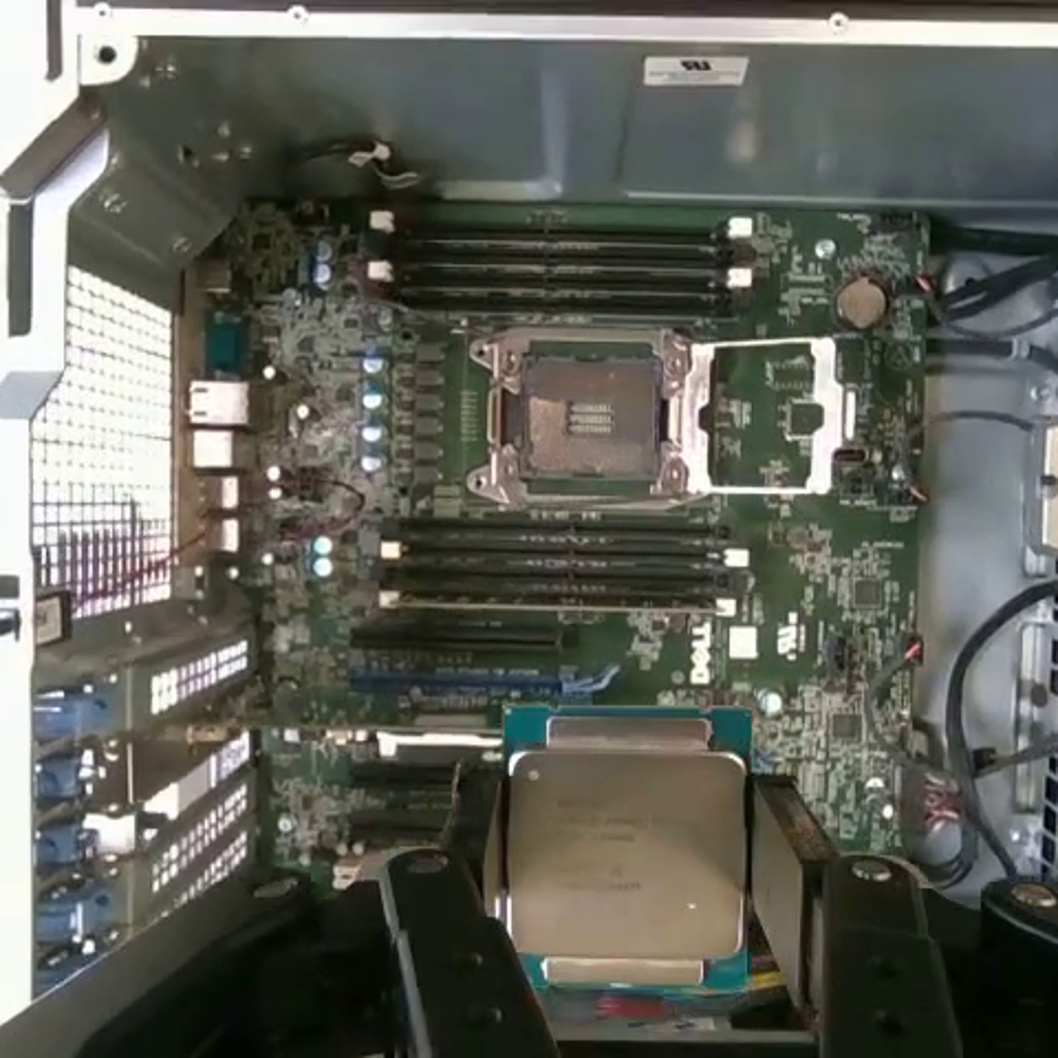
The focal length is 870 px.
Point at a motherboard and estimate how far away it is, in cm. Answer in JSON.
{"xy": [574, 461], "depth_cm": 37.3}
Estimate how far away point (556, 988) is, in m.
0.157
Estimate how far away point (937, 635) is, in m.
0.394
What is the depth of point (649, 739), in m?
0.160
